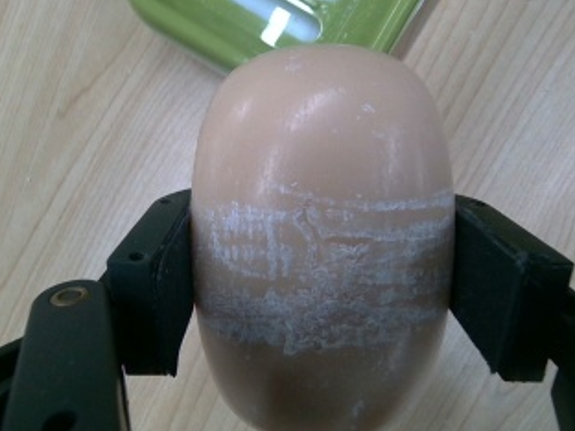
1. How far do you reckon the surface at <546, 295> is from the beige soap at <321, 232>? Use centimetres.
3.7 cm
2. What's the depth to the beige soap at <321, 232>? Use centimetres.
6.6 cm
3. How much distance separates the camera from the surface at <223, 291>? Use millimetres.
73 mm
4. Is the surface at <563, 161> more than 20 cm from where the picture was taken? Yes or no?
no
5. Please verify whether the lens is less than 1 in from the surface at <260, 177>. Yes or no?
no
